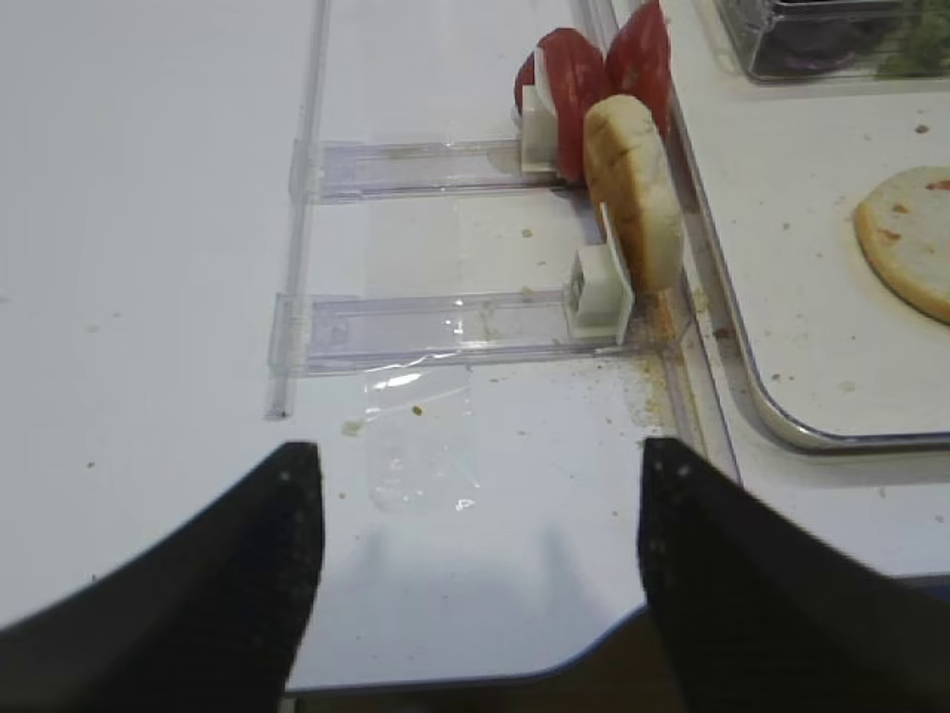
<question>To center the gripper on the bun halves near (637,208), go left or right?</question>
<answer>Right</answer>
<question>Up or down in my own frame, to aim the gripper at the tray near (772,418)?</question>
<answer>Down</answer>
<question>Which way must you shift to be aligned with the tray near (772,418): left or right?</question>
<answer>Right</answer>
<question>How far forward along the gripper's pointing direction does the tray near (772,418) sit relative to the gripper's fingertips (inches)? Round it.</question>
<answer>6 inches</answer>
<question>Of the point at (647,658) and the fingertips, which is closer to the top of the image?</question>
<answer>The fingertips</answer>
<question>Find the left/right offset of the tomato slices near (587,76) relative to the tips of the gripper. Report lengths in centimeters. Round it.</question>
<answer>5 centimeters right</answer>
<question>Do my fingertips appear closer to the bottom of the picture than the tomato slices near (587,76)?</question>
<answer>Yes</answer>
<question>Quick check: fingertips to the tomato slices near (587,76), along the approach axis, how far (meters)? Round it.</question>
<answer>0.25 meters</answer>
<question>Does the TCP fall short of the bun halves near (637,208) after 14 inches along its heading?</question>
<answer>No</answer>
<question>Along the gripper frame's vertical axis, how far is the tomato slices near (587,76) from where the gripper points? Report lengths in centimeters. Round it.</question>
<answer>5 centimeters up</answer>
